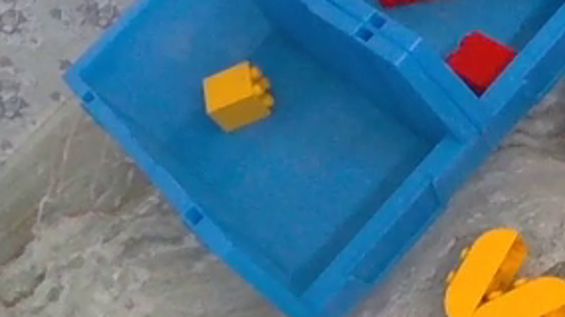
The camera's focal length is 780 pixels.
Q1. Would the orange lego at column 488, row 268 survive a crop that discards the left half of the image?
A1. Yes

Q2. Which way should the orange lego at column 488, row 268 slide to get farther from the centre of the photo, right or left?
A2. Right

